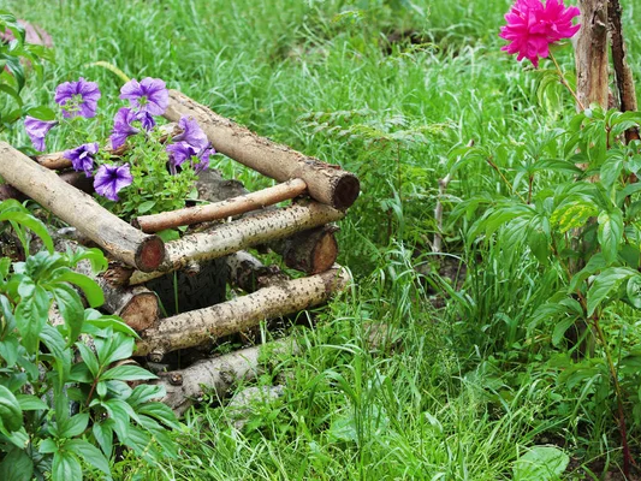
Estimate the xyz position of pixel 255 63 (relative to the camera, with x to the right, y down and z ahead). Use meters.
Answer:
(-0.41, -1.13, 6.56)

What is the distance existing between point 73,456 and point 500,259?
2000 mm

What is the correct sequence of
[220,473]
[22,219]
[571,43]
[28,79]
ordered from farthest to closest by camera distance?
[28,79] > [571,43] > [220,473] > [22,219]

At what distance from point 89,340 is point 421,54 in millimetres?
3644

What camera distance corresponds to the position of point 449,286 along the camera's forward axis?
3.97 m

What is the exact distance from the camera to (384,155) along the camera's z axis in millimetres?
4581

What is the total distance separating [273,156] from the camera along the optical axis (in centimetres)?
418

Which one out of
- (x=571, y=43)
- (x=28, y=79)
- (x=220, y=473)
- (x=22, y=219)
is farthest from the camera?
(x=28, y=79)

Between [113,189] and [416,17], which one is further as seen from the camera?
[416,17]

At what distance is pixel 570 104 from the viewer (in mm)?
5788

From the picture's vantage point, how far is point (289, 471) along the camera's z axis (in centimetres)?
321

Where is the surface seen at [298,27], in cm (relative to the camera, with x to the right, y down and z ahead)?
(-15, -144, 696)

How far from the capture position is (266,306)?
384 cm

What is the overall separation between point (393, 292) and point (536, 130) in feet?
5.81

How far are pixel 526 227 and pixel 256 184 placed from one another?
2.31 m

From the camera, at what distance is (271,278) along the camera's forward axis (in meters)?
3.97

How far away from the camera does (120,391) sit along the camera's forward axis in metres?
2.70

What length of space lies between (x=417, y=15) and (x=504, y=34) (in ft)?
12.1

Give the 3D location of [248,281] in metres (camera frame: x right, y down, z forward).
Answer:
(-0.29, 0.16, 4.09)

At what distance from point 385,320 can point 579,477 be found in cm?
98

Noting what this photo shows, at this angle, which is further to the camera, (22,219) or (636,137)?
(636,137)

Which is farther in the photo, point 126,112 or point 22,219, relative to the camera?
point 126,112

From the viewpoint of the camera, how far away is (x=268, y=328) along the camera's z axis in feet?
13.2
